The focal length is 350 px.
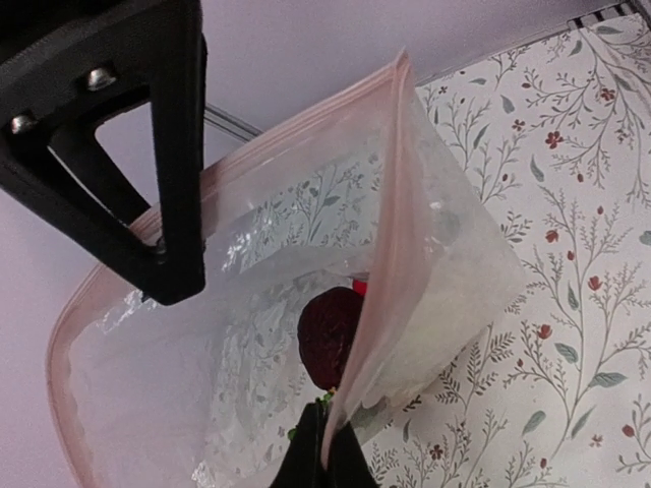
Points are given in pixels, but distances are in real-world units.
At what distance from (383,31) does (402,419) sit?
493 mm

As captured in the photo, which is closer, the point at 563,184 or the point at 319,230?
the point at 563,184

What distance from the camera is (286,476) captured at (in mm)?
58

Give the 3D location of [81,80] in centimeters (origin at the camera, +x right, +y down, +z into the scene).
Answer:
(-5.1, -3.4, 5.6)

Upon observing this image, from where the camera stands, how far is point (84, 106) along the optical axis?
0.208ft

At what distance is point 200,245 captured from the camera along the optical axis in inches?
3.66

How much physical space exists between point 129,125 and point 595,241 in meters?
0.721

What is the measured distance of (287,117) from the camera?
0.669 meters

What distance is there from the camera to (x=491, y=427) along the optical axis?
235mm

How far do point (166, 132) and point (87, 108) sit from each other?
2.1 cm

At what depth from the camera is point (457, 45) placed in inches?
16.55

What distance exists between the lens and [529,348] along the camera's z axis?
238mm

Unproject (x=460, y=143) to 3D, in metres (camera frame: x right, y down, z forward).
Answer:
(0.155, -0.108, 0.360)

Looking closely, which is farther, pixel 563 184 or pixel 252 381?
pixel 252 381

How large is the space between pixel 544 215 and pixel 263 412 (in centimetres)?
45.3

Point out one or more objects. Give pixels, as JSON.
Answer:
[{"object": "pink-tinted zipper", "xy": [380, 254]}]

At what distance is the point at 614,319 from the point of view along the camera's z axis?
0.625 feet
